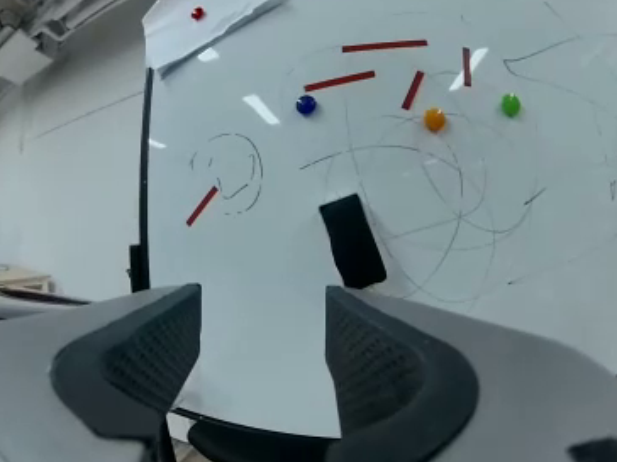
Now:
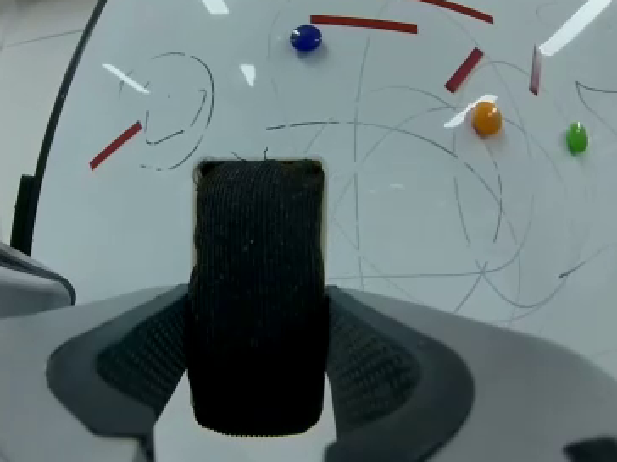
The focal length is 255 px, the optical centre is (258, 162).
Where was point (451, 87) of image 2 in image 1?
[406, 106]
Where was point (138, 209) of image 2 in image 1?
[232, 241]
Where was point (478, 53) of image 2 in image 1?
[420, 74]
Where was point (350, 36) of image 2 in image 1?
[332, 93]
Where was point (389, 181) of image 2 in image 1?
[381, 179]
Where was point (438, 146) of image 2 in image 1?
[406, 148]
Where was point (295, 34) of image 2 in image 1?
[298, 103]
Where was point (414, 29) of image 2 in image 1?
[372, 74]
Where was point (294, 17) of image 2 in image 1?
[293, 90]
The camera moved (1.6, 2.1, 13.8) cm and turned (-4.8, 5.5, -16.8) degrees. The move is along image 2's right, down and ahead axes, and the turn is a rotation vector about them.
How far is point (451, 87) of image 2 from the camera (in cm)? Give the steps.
Same point in image 1: (406, 106)
Lens distortion: too large to triangulate
Depth ≈ 19.3 cm
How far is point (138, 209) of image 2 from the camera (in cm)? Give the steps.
Same point in image 1: (232, 241)
Lens distortion: too large to triangulate
Depth ≈ 23.6 cm
